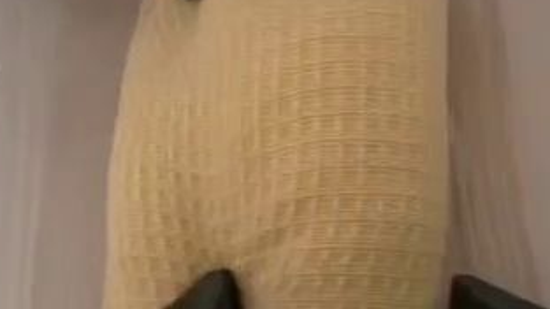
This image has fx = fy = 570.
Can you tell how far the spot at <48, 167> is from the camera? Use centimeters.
15.2 cm
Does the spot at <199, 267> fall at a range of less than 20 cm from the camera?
yep
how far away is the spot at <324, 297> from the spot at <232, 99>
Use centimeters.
4.3 cm
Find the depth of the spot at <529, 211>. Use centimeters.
12.7 cm
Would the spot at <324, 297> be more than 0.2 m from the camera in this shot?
nope
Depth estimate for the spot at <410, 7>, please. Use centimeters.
11.4 cm
